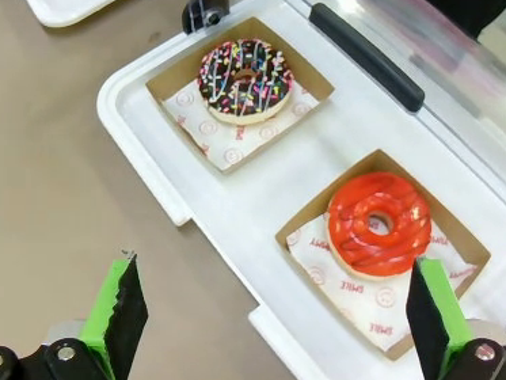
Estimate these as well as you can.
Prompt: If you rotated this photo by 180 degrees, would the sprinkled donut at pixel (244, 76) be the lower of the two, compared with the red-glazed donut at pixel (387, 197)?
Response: Yes.

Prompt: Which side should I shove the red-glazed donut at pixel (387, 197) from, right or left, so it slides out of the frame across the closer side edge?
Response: Left.

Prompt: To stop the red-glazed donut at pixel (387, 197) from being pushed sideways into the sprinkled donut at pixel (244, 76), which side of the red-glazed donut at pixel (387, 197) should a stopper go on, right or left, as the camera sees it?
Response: Left.

